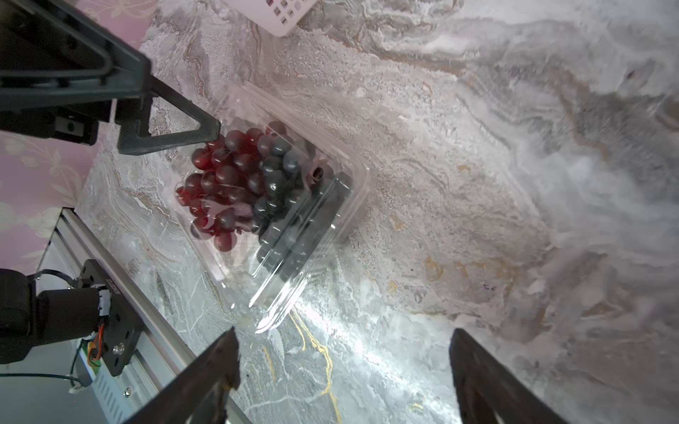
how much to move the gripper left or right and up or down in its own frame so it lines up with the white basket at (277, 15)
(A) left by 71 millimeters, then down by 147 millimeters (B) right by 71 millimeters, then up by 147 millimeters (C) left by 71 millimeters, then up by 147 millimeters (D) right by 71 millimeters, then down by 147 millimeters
(C) left by 71 millimeters, then up by 147 millimeters
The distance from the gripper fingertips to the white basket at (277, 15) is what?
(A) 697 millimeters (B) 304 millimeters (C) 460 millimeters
(B) 304 millimeters
